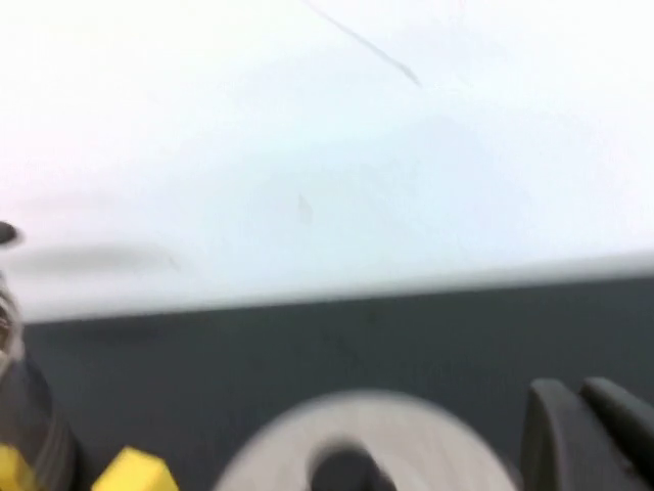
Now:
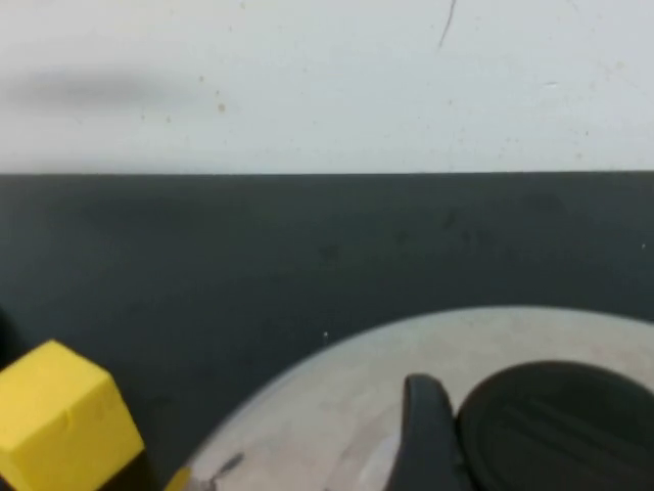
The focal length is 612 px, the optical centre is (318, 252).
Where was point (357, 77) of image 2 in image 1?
[253, 245]
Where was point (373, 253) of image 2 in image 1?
[273, 357]
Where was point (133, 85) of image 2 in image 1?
[110, 257]
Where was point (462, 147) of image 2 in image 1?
[320, 277]
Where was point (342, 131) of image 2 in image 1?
[248, 273]
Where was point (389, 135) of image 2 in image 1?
[277, 273]
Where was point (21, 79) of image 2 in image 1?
[31, 258]
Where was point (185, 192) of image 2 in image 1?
[155, 325]
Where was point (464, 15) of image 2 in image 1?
[309, 213]
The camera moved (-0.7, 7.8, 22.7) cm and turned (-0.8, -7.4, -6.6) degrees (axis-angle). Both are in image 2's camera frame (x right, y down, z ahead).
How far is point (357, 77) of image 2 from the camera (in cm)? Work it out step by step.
Same point in image 1: (253, 245)
Lens distortion: small
With the camera's turn undone = (253, 245) rotated by (0.8, 7.4, 6.6) degrees = (334, 234)
Disparity in y = 234 − 77 = 157 px
Pixels from centre = 234 − 252 = -18 px
Depth = (focal length × move down − pixels from centre × move ahead) ÷ disparity = (612 × 7.8 − (-18) × 22.7) ÷ 157 = (4773.6 − (-408.6)) ÷ 157 = 5182.2 ÷ 157 = 33.0 cm
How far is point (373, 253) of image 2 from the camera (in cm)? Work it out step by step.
Same point in image 1: (273, 357)
Lens distortion: small
With the camera's turn undone = (273, 357) rotated by (0.8, 7.4, 6.6) degrees = (341, 347)
Disparity in y = 347 − 253 = 94 px
Pixels from centre = 347 − 252 = 95 px
Depth = (focal length × move down − pixels from centre × move ahead) ÷ disparity = (612 × 7.8 − 95 × 22.7) ÷ 94 = (4773.6 − 2156.5) ÷ 94 = 2617.1 ÷ 94 = 27.8 cm
